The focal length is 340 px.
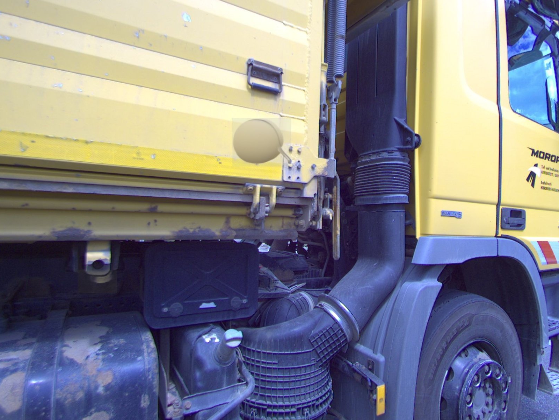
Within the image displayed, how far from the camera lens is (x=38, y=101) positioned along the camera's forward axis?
1.11 m

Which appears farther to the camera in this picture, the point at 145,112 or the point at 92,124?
the point at 145,112

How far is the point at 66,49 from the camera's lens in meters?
1.17

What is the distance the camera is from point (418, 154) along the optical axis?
1625 millimetres

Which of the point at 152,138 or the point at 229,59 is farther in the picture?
the point at 152,138

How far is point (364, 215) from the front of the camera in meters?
1.67

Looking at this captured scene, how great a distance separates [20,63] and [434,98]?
1.63 metres

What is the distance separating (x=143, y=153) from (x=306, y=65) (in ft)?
2.18

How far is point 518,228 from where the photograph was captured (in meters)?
1.93

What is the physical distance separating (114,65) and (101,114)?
17 centimetres

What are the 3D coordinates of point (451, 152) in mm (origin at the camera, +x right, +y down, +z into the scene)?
(749, -241, 1462)

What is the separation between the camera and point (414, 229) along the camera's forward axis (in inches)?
63.7

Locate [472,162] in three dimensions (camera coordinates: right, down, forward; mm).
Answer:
(882, -209, 1525)

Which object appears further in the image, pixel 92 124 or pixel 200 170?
pixel 200 170

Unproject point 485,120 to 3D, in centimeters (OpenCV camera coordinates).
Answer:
(111, -46, 180)

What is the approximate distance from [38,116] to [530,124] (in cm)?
243

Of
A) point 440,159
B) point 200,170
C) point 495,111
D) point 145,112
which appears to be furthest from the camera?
point 495,111

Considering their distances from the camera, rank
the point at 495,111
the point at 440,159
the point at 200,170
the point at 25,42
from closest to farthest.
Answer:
the point at 25,42
the point at 200,170
the point at 440,159
the point at 495,111

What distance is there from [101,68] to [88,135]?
0.74ft

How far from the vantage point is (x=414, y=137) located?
1663mm

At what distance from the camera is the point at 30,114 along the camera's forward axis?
1.10 meters

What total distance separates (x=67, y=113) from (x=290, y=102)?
74 cm

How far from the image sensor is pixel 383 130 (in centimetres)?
164
